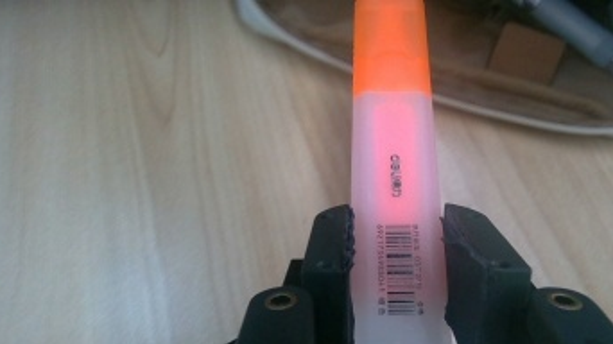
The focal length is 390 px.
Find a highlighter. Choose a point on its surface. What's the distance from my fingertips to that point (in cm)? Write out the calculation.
Where the fingertips would meet: at (393, 237), depth ≈ 11.2 cm
Highlighter: at (402, 335), depth ≈ 8.0 cm
Forward = object depth − fingertip depth = 8.0 − 11.2 = -3.2 cm
Right of the fingertips ≈ -0.1 cm
Down from the fingertips ≈ 1.8 cm
Distance = √(forward² + right² + down²) = √((-3.2)² + (-0.1)² + 1.8²) = 3.7 cm
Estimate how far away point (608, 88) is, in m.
0.16
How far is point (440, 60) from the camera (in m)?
0.17
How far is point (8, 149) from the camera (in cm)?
16.6
